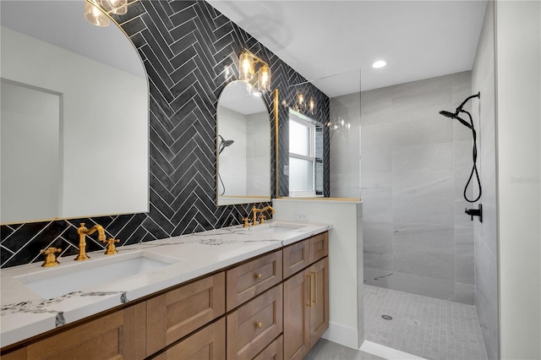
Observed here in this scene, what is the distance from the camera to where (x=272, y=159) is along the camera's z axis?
2529 millimetres

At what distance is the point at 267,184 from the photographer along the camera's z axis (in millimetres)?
2445

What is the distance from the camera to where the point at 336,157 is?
235cm

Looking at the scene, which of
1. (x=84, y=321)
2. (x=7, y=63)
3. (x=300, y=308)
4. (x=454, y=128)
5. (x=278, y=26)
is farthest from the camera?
(x=454, y=128)

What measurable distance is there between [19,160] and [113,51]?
68 centimetres

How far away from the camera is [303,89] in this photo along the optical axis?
2.87 m

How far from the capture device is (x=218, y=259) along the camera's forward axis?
1.08 meters

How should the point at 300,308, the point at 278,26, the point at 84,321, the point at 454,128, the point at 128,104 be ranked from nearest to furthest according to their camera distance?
the point at 84,321 → the point at 128,104 → the point at 300,308 → the point at 278,26 → the point at 454,128

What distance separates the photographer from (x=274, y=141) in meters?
2.56

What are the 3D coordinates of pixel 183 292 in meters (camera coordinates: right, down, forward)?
(-0.31, 0.41, 0.92)

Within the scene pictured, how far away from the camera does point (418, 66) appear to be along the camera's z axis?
2.79m

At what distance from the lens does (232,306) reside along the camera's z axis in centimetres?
113

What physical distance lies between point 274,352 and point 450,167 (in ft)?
9.05

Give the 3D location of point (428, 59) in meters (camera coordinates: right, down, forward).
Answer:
(1.63, -1.25, 2.65)

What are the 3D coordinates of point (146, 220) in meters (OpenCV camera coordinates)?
(-0.69, 0.23, 1.43)

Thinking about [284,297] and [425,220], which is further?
[425,220]

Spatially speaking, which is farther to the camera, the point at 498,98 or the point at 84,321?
the point at 498,98

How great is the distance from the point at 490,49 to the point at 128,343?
103 inches

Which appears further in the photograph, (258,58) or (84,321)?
(258,58)

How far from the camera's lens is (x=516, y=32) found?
1104 millimetres

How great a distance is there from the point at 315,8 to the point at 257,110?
90cm

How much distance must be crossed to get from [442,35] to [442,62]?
22.2 inches

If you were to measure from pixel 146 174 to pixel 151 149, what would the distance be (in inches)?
5.9
